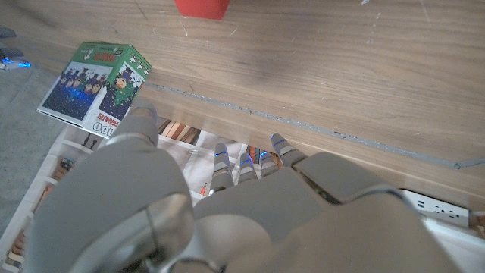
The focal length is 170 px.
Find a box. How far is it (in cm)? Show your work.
Pixel: (93, 92)
Edge pixels: (73, 124), (124, 45)
Size in the image = √((124 - 73)² + (124 - 45)²) = 94 px
Physical size ≈ 14.9 cm
Distance from the camera = focal length · physical size / size in the image = 170 · 14.9 / 94 = 26.9 cm
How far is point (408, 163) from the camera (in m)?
0.321
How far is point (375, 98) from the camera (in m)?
0.210
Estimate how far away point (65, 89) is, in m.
0.310
